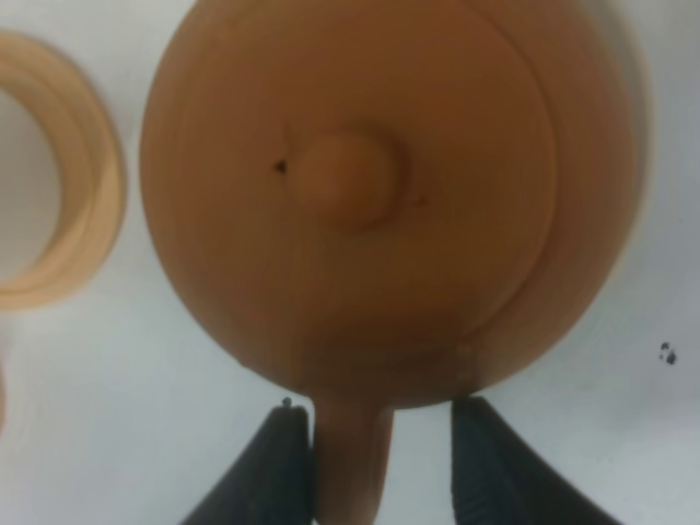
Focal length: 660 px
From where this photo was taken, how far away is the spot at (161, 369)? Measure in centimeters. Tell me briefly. Relative to the camera, the spot at (161, 369) sits at a depth of 17.6 centimeters.
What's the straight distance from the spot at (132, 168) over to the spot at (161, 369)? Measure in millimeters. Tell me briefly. The straight-line distance between the spot at (132, 168) and the spot at (161, 369) is 53 millimeters.
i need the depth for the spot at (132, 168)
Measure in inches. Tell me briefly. From where the picture was taken, the spot at (132, 168) is about 6.4 inches away.
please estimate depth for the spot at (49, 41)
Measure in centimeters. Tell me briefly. The spot at (49, 41) sits 16.2 centimeters from the camera.
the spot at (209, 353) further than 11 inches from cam No.
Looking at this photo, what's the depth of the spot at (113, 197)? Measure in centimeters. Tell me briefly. The spot at (113, 197) has a depth from the camera of 16.3 centimeters.
